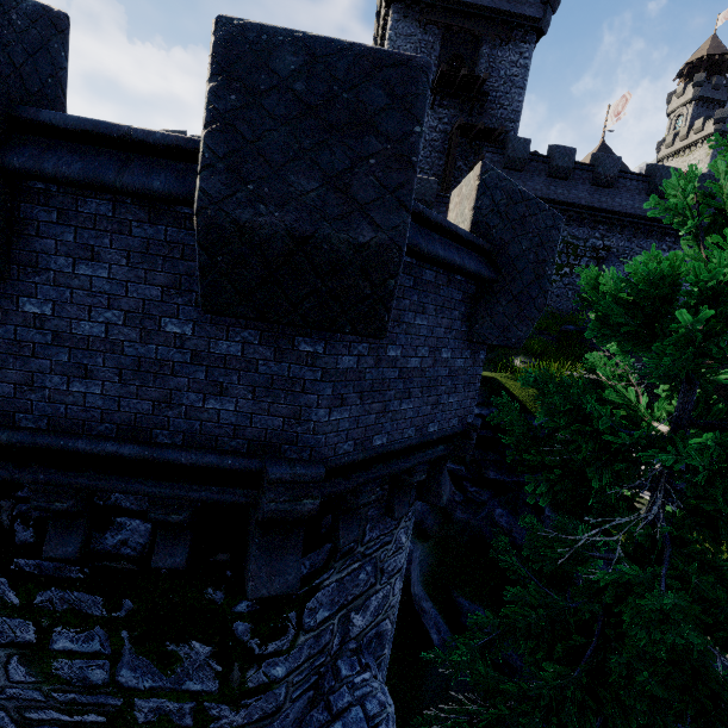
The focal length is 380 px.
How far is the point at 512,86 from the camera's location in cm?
2568

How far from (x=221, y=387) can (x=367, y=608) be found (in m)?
4.22

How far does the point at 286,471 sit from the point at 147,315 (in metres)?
1.72

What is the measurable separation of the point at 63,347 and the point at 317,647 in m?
4.48

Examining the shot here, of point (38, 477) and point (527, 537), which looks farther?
point (527, 537)

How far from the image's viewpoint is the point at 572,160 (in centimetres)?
2380

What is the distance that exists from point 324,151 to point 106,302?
2.15 metres

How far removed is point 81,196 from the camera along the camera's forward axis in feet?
9.87

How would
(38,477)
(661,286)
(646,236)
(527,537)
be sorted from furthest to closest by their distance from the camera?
(646,236)
(527,537)
(661,286)
(38,477)

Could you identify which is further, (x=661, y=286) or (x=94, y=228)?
(x=661, y=286)

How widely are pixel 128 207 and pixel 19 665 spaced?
4.80m

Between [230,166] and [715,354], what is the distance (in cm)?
513

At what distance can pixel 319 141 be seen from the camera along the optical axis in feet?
7.87

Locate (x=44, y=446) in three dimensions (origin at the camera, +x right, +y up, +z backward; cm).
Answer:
(-261, -67, -314)

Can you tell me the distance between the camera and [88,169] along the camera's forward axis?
284 cm

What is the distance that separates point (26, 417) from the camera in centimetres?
322

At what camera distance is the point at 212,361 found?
3249mm

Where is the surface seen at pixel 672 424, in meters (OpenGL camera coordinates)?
(4.18, -0.82, -5.11)

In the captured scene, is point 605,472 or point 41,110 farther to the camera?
point 605,472

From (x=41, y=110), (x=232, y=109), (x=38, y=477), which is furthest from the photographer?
(x=38, y=477)

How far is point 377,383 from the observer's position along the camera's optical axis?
3.86 m

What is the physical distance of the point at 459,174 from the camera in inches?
1035

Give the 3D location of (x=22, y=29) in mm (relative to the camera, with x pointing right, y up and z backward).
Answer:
(-2543, 2489, -2869)
